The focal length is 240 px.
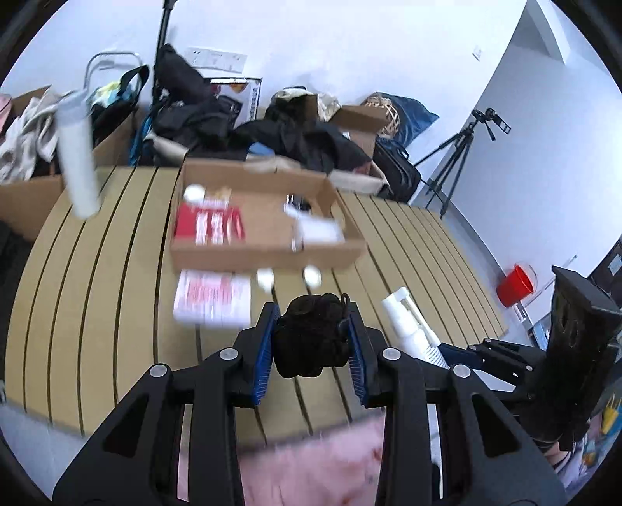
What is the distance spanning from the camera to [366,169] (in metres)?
0.830

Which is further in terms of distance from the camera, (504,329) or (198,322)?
(504,329)

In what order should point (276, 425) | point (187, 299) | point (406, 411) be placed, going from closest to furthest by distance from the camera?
1. point (406, 411)
2. point (276, 425)
3. point (187, 299)

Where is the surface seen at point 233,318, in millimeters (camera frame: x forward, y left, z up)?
(292, 98, -90)

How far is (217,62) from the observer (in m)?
0.689

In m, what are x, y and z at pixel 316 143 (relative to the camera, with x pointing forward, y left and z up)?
(0.603, -0.021, 0.281)

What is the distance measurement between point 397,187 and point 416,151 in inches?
29.02

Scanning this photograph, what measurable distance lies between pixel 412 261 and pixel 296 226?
313 millimetres

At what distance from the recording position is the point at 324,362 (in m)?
0.096

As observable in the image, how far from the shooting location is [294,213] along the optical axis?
497 mm

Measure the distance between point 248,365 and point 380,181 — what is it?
779 mm

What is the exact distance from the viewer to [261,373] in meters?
0.074

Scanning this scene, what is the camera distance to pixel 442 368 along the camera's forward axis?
7.0 cm

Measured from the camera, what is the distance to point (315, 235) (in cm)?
41.9

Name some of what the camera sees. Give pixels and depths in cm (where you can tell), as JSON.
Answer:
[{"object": "white cylindrical tube", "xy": [78, 155]}, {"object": "shallow open cardboard box", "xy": [264, 252], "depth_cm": 33.3}, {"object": "pink-and-white printed leaflet", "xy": [212, 297], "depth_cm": 29.9}, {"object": "red-and-white packet", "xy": [210, 226], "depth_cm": 35.4}, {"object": "tan slatted wooden table", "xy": [96, 272]}]

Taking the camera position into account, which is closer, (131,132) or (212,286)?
(212,286)

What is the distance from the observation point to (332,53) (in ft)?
2.509

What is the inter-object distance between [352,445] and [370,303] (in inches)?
9.95
